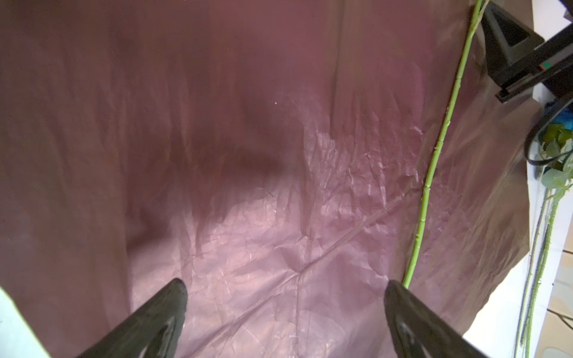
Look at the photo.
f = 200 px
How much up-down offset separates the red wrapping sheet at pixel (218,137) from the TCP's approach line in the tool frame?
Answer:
5.2 cm up
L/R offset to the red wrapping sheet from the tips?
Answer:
4.2 cm to the left
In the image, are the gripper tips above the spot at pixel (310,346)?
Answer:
yes
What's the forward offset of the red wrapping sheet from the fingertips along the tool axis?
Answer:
approximately 6.5 cm
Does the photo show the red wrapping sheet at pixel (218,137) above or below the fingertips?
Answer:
above
